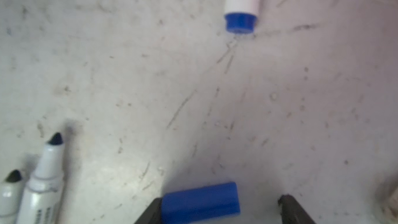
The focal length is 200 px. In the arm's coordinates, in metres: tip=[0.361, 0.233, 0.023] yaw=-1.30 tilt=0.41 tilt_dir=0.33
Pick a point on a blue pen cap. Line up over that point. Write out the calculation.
Blue pen cap: at (201, 204)
Spot straight below the gripper: (220, 206)
Offset right in the picture ≈ -0.008 m
Offset up in the picture ≈ 0.006 m
Picture right, in the arm's axes = (cos(yaw), sin(yaw)) = (cos(-1.30), sin(-1.30)) = (0.267, -0.964)
Picture up, in the arm's axes = (-sin(yaw), cos(yaw)) = (0.964, 0.267)
Move = offset right × picture right + offset up × picture up = -0.008 × (0.267, -0.964) + 0.006 × (0.964, 0.267) = (0.004, 0.009) m
New position = tip + move = (0.361, 0.233) + (0.004, 0.009) = (0.365, 0.242) m
Distance to move = √(0.004² + 0.009²) = 0.010 m
Lined up before moving (within 0.02 m)? 0.010 < 0.02, so yes
